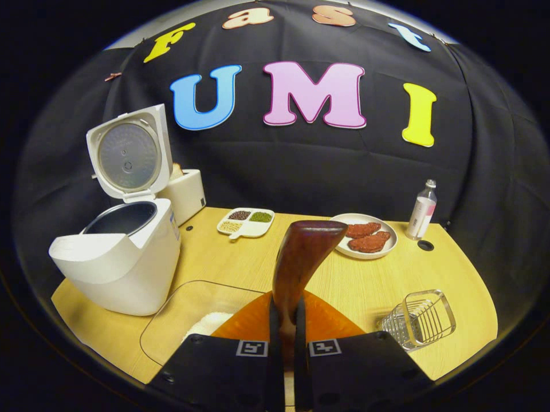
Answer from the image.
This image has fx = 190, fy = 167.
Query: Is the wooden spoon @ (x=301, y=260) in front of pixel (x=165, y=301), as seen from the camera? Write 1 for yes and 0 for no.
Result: 1
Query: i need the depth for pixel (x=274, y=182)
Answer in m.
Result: About 0.674 meters from the camera.
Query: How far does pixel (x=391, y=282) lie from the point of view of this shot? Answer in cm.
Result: Looks like 28.8 centimeters.
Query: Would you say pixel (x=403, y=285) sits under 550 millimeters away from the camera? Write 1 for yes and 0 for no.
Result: 1
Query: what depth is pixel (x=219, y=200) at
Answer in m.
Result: Roughly 0.749 meters.
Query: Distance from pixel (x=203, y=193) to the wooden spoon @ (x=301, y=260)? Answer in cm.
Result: ~63.2 centimeters
